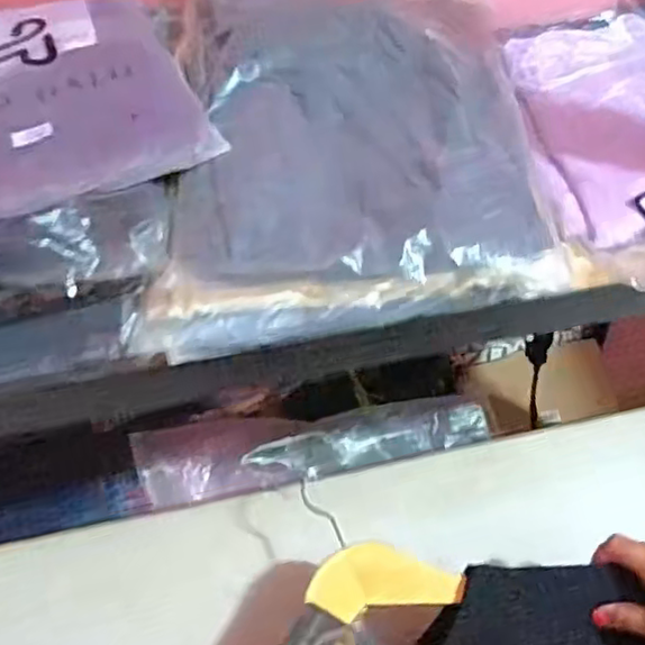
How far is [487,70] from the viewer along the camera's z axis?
658mm

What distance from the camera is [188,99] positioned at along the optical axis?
0.64m

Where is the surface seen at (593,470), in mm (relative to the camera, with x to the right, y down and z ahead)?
(311, 170, 782)

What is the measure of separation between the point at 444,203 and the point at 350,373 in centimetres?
67.9

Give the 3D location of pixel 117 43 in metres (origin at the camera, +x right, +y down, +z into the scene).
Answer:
(-0.168, -0.236, 0.668)

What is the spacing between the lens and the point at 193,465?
41.99 inches

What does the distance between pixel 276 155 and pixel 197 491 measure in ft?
1.96

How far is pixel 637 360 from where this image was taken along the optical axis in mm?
1215

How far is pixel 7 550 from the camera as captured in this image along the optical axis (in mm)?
732

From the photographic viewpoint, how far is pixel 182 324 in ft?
1.91

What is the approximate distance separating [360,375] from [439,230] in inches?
26.99

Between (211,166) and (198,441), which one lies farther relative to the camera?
(198,441)

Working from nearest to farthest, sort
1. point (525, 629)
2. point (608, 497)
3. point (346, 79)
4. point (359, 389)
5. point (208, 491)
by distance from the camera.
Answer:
1. point (525, 629)
2. point (346, 79)
3. point (608, 497)
4. point (208, 491)
5. point (359, 389)

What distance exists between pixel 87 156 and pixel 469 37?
352 mm

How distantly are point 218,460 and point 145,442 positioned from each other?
0.10 m

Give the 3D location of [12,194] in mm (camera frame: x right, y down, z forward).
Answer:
(-222, -92, 586)

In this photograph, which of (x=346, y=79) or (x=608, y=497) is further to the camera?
(x=608, y=497)

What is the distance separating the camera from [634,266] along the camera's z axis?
0.60m

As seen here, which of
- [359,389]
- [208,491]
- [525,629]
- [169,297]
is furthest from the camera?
[359,389]

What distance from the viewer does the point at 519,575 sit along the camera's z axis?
0.53m

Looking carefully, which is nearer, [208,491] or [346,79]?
[346,79]

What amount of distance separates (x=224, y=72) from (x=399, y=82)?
150 millimetres

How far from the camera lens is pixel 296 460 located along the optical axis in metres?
1.10
